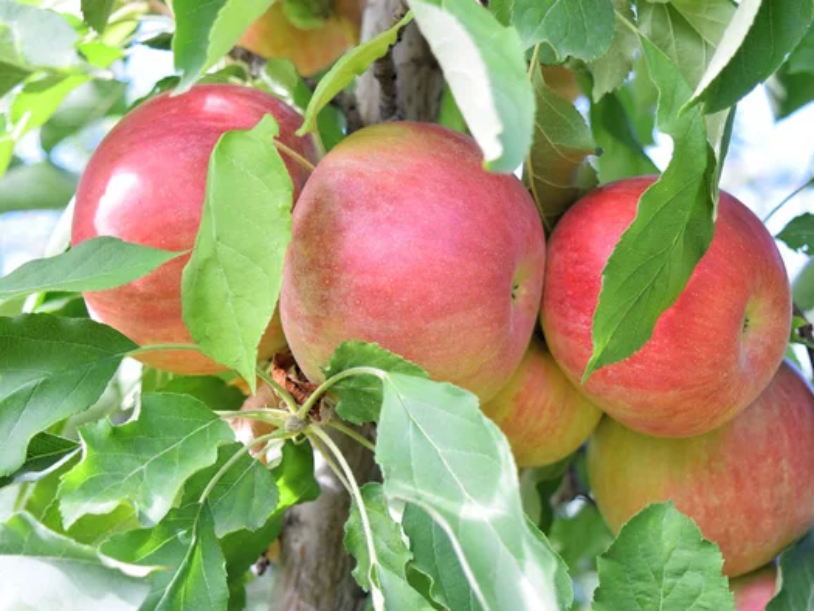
Camera-wise, the green leaf at (659,230) or point (614,487), which is closer?
A) point (614,487) B) the green leaf at (659,230)
B
Looking at this photo, what's the depth of the apple at (168,207)?
A) 27.8 cm B) 49.4 cm
B
How far off is point (72,391) from whoever took this picture?
A) 23.3 cm B) 47.2 cm C) 16.4 cm D) 33.2 cm
B
Let me know the depth of point (526,248).
A) 33.6 cm B) 75.0 cm C) 50.2 cm
C
How far off is point (568,191) from whoever took this picture?
A) 118.7 cm B) 256.4 cm C) 553.8 cm D) 54.9 cm
D
